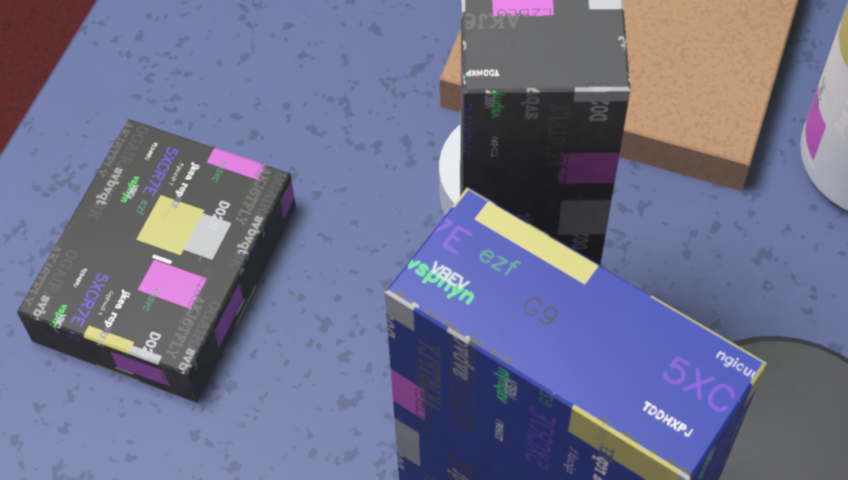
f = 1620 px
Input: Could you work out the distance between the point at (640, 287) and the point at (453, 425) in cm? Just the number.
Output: 16.9
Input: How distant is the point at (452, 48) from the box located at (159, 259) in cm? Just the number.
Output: 14.5
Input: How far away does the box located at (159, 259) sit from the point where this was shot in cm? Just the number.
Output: 59.0
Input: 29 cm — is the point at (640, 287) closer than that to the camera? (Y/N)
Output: N
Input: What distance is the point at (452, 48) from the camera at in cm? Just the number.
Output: 64.1
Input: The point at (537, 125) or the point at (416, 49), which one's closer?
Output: point at (537, 125)
